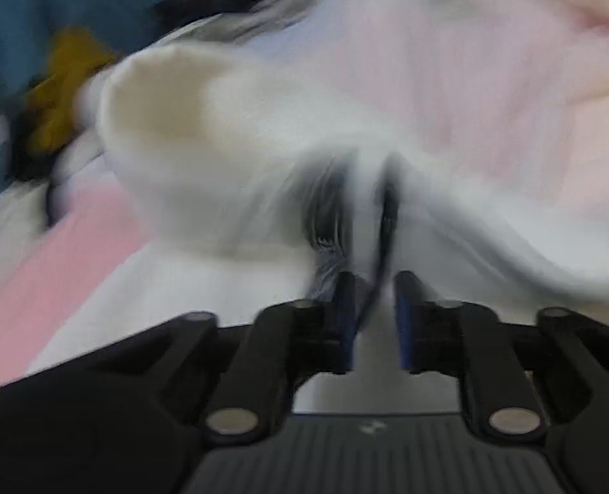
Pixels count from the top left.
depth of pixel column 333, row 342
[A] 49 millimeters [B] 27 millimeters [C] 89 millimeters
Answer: [C] 89 millimeters
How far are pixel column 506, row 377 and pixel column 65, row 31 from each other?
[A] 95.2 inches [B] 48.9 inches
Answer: [B] 48.9 inches
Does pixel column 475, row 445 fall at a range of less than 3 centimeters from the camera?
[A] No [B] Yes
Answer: [A] No
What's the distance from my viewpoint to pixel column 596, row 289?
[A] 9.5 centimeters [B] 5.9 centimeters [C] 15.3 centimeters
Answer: [A] 9.5 centimeters
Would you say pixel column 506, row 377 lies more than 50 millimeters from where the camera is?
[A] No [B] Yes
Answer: [B] Yes
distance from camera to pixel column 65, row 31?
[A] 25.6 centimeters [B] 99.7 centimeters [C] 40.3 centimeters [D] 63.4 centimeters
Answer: [B] 99.7 centimeters
